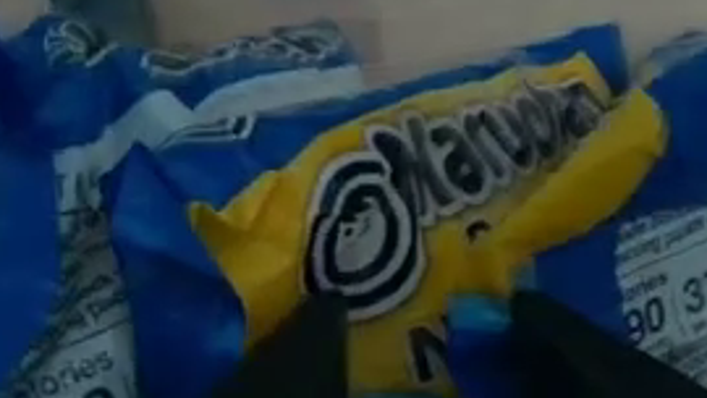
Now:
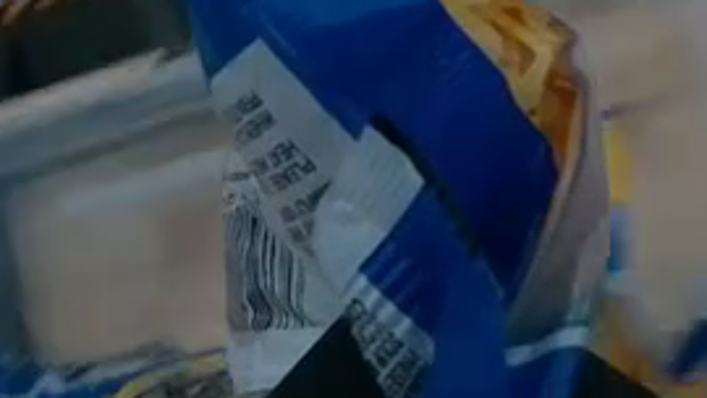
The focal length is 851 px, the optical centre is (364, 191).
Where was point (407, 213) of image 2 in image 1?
moved
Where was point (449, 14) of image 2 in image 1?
moved
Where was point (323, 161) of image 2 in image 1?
moved
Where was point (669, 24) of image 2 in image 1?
out of view
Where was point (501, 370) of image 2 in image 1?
on the gripper
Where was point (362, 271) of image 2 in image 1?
moved
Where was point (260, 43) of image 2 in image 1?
moved
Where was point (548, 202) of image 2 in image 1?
moved
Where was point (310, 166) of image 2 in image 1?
moved
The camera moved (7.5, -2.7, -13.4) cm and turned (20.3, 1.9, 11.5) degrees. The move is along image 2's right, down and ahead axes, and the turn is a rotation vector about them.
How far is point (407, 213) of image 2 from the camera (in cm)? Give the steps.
Same point in image 1: it moved, so can't triangulate
Estimated depth: about 8.1 cm
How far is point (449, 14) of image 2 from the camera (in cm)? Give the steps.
Same point in image 1: it moved, so can't triangulate
Estimated depth: about 8.3 cm
